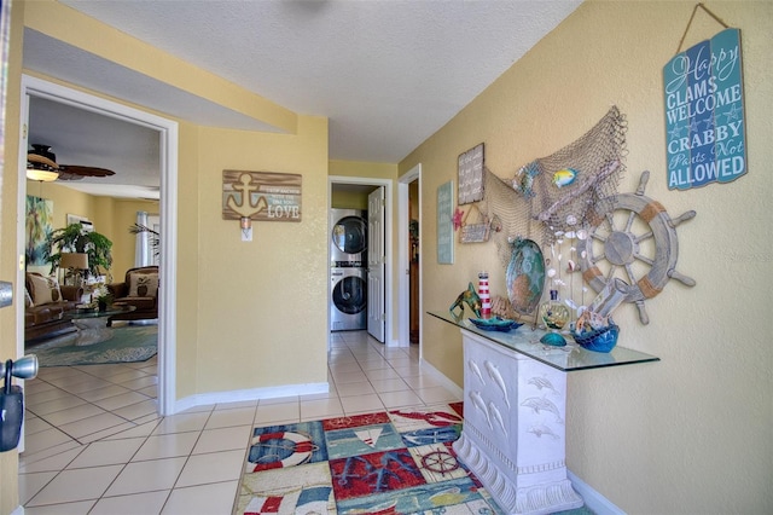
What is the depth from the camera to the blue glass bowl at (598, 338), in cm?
127.9
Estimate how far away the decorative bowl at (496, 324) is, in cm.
170.1
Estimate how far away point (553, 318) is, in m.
1.519
